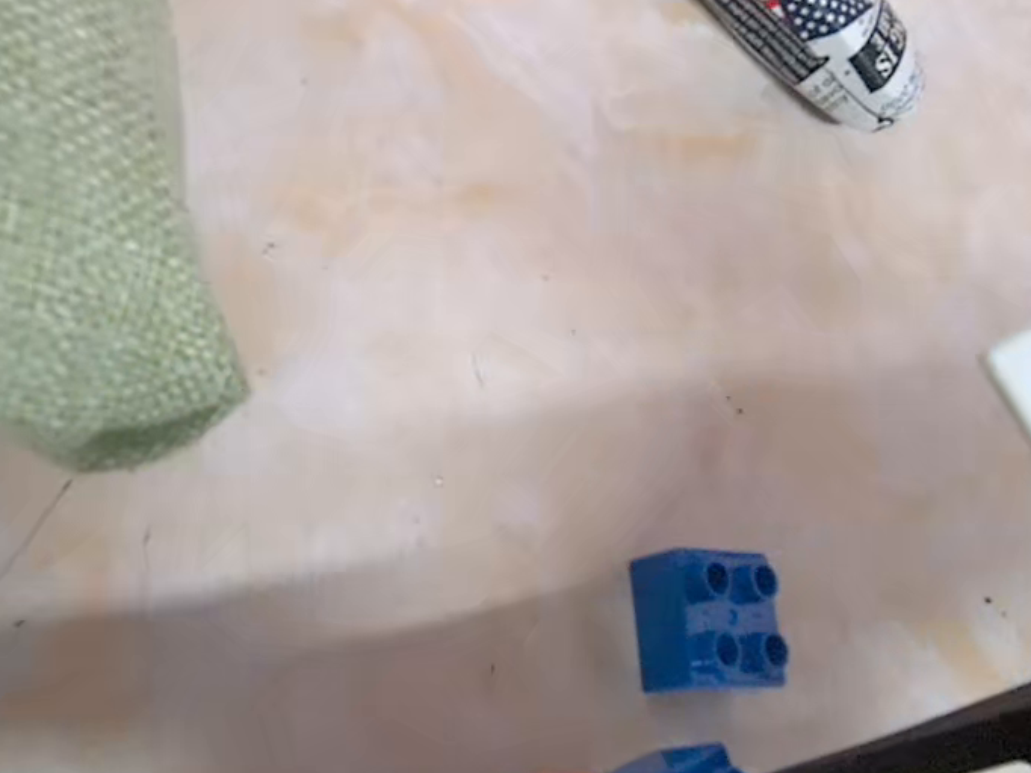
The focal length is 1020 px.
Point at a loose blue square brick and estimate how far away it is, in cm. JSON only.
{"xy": [711, 622], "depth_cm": 25.4}
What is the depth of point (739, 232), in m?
0.334
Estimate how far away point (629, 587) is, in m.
0.268
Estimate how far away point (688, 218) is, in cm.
32.5
